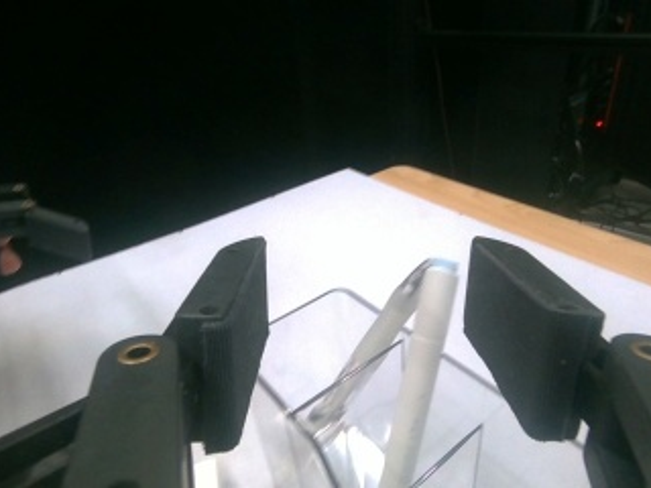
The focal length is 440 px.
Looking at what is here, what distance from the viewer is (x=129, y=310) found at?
384 millimetres

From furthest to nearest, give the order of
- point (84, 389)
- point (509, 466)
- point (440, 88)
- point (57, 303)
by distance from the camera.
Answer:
point (440, 88) → point (57, 303) → point (84, 389) → point (509, 466)

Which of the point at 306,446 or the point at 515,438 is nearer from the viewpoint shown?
the point at 306,446

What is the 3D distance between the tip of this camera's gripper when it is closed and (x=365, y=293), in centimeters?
26.8

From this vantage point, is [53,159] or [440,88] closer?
[53,159]

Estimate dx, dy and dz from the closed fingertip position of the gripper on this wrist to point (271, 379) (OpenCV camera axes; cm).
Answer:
(-3.3, 5.7, 9.3)

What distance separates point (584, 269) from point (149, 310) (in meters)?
0.377

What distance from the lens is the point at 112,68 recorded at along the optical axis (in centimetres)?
83.8

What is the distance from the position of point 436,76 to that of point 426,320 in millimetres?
1415

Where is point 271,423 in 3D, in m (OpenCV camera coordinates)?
(-0.022, 0.073, 0.179)

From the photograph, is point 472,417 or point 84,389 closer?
point 472,417

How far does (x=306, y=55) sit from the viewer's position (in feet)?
3.724

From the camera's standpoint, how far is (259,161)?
1.117 meters

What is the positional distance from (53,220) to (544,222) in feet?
1.514

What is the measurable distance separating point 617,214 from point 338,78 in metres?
1.350

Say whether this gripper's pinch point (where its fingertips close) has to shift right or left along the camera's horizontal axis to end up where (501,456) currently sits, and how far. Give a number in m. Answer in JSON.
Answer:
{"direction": "right", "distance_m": 0.088}

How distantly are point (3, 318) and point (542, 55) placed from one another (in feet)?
5.122

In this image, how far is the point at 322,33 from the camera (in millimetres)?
1150

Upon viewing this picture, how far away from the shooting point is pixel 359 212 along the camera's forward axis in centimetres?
51.1

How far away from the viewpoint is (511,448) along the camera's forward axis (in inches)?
9.63

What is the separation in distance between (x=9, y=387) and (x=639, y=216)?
2114mm

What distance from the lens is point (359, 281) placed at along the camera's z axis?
15.47 inches

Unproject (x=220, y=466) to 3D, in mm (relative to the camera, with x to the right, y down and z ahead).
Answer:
(-60, 127, 250)

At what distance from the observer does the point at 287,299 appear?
37.8cm

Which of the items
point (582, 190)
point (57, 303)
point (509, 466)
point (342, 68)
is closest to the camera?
point (509, 466)

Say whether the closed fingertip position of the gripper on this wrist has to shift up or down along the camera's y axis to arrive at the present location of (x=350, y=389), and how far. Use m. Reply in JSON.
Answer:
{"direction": "down", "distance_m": 0.056}

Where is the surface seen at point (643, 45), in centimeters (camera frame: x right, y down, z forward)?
(66.1, -41.2, 91.7)
